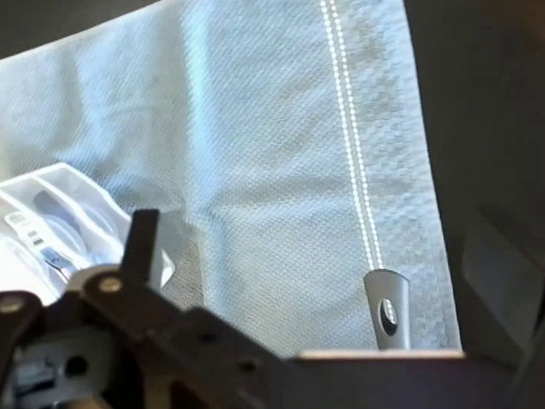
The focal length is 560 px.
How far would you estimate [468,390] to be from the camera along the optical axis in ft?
0.31

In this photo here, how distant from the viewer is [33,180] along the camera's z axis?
0.56 meters

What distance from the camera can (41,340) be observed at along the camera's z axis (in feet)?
0.34

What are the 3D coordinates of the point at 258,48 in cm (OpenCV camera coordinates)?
(-1.3, -13.8, 49.5)

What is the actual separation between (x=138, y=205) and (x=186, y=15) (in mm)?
197

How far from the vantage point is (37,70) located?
57.6cm

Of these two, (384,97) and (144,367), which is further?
(384,97)

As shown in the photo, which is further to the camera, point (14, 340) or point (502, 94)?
point (502, 94)

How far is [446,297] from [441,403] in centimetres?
41.8

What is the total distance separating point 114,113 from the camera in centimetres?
55.8

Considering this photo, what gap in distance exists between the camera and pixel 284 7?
48.2cm

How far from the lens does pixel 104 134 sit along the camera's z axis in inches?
22.35

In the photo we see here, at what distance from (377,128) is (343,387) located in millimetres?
404

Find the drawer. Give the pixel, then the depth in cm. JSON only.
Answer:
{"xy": [36, 242], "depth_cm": 49.5}

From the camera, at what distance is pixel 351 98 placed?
1.565ft

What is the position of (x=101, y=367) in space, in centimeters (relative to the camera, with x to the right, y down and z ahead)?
(-3.5, 3.4, 11.4)

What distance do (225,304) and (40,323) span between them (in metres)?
0.46
